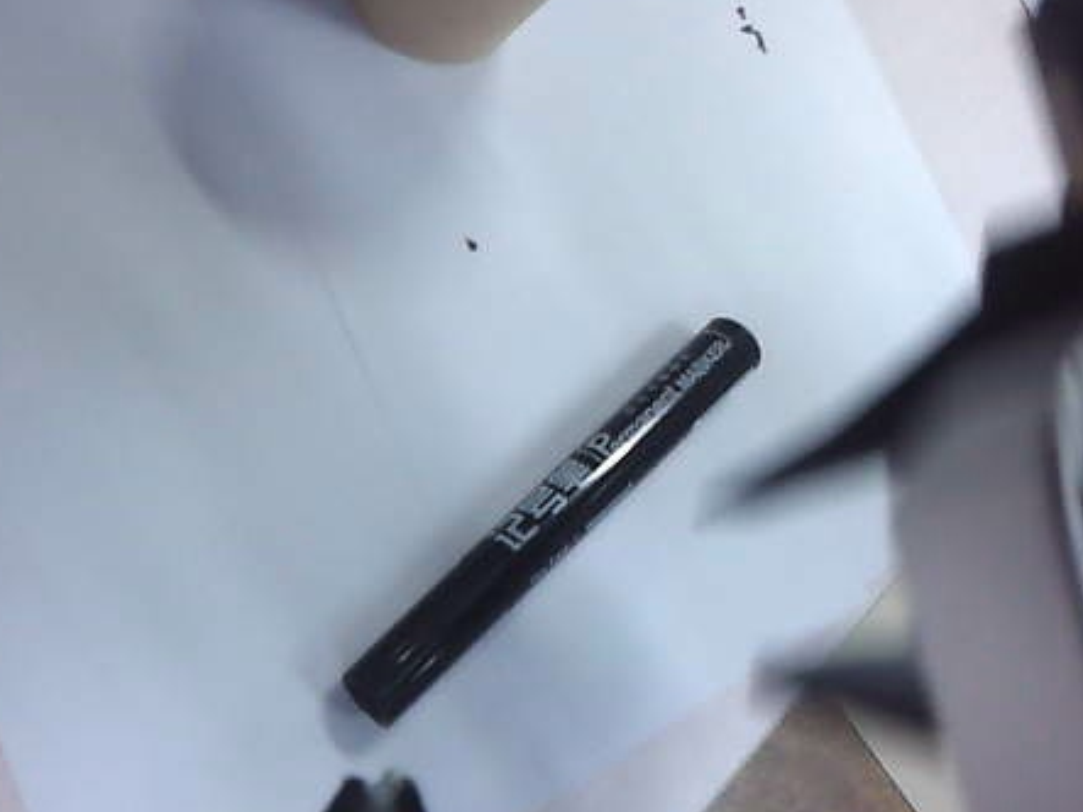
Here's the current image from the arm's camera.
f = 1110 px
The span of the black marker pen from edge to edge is 1.5 centimeters.
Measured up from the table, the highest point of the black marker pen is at 1.6 centimeters.
